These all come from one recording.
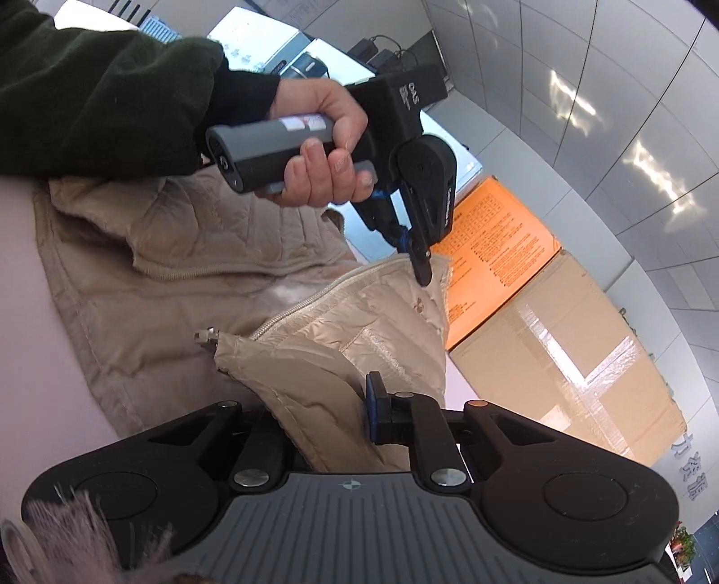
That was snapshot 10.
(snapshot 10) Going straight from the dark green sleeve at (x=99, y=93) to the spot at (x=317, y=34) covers three hundred thirteen centimetres.
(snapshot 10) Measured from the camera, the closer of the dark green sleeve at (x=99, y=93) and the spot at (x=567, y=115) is the dark green sleeve at (x=99, y=93).
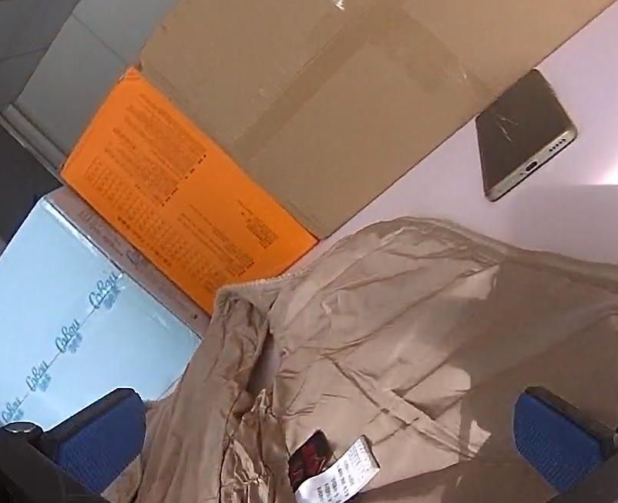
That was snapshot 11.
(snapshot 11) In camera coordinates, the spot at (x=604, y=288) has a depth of nineteen centimetres.
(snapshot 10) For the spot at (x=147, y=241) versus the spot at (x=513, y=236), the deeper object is the spot at (x=513, y=236).
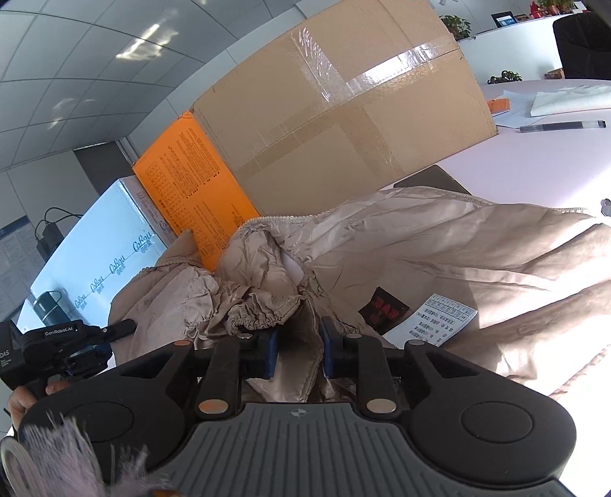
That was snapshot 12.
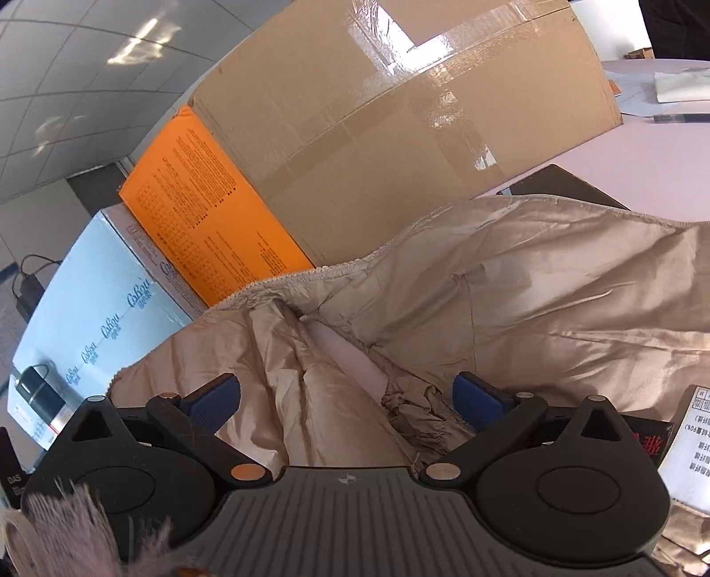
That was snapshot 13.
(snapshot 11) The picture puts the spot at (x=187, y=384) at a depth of fifty-three centimetres.
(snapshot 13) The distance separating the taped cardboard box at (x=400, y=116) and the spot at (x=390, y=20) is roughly eleven centimetres.
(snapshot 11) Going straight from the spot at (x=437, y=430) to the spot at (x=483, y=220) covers seventeen centimetres.
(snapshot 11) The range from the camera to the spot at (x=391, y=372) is twenty-seven centimetres.
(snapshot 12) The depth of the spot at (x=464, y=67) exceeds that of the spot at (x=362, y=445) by twenty-four centimetres.
